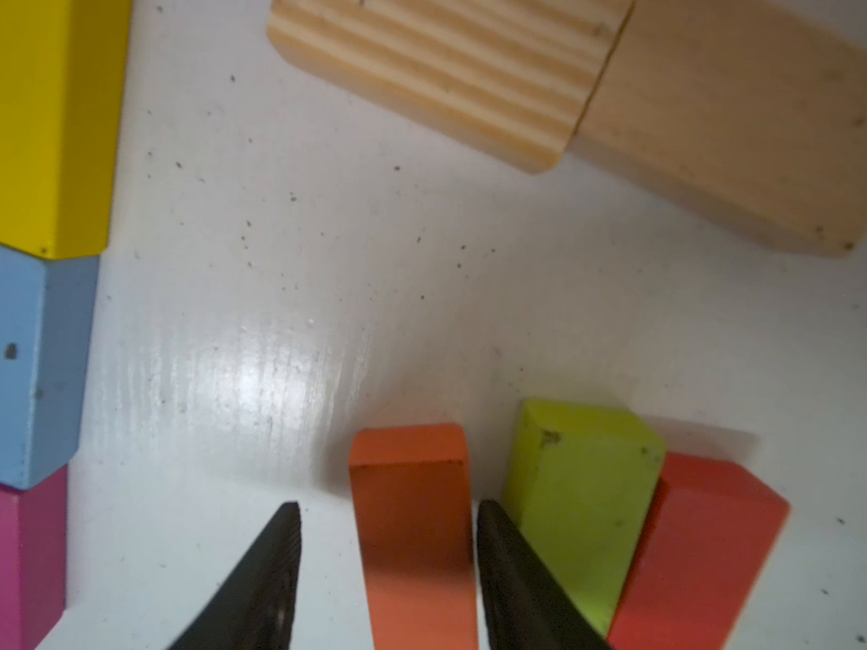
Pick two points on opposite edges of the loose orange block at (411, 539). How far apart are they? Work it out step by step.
True size: about 2.7 cm
Opposite edges: (359, 542), (472, 536)
Size in the image = sqrt((472 - 359)^2 + (542 - 536)^2) = 113 px
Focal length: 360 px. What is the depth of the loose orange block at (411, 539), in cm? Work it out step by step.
Distance = focal length * true size / size in the image = 360 * 2.7 / 113 = 8.6 cm
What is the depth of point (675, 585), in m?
0.10
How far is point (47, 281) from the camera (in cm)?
8.5
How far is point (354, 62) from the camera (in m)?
0.07
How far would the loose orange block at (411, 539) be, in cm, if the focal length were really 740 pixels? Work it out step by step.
Distance = focal length * true size / size in the image = 740 * 2.7 / 113 = 17.7 cm
